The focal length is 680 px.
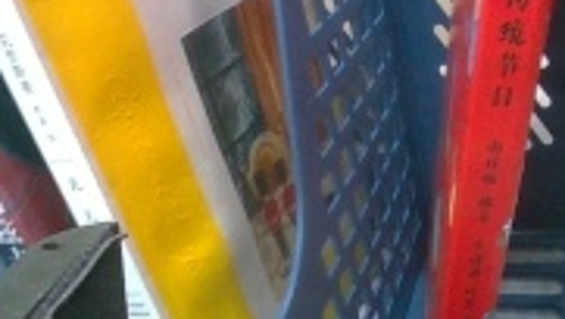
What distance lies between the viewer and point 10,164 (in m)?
0.187

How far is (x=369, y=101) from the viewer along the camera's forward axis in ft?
0.896

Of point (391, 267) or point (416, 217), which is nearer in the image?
point (391, 267)

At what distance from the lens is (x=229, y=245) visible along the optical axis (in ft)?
0.781

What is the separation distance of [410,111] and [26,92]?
193 millimetres

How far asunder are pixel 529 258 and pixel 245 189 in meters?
0.161

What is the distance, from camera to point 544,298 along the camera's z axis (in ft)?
0.966

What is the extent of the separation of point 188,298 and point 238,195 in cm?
4.4

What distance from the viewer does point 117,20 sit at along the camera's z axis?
19.7cm

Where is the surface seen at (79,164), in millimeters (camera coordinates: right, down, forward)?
(-54, 2, 186)

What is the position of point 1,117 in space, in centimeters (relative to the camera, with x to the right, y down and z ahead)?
(-7.4, -1.1, 18.5)

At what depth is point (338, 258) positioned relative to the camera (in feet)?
0.773

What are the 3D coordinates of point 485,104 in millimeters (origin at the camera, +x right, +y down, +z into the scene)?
(38, -10, 126)

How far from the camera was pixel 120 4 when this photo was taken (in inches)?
7.85

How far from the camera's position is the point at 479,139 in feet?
0.423

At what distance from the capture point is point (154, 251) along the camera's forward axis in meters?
0.205

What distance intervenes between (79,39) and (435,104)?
19.0cm

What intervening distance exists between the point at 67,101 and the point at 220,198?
7.1cm
